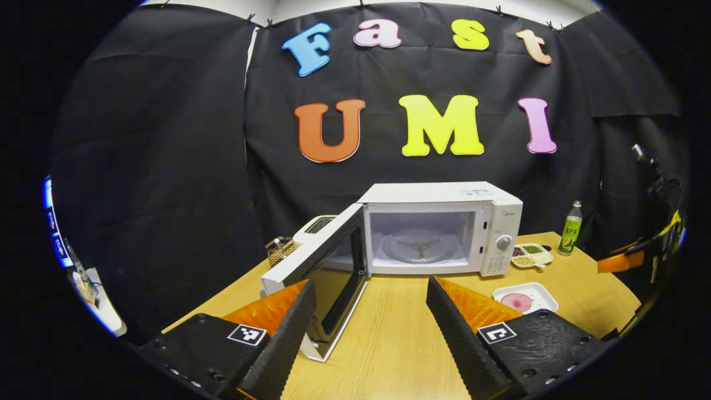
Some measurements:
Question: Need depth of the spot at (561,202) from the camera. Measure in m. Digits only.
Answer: 0.649

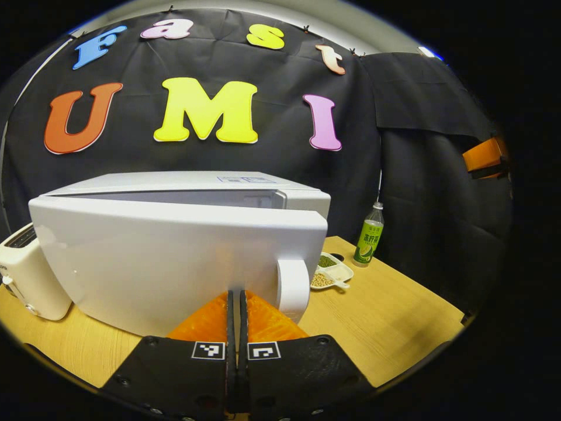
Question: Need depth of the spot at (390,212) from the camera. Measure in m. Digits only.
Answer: 0.818

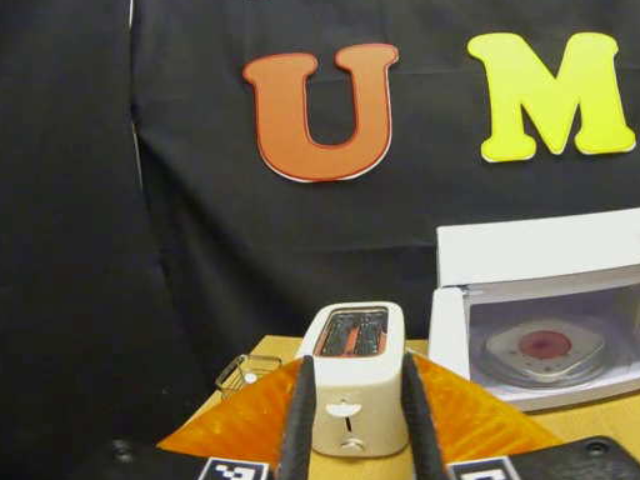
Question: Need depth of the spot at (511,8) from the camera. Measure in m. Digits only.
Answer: 0.588

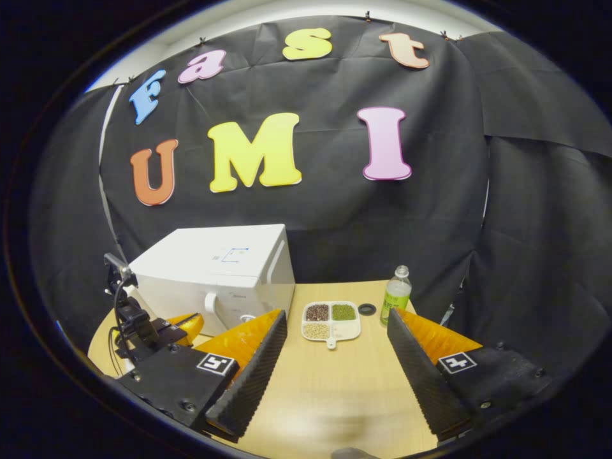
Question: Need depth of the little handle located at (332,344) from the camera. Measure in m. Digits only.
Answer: 0.419

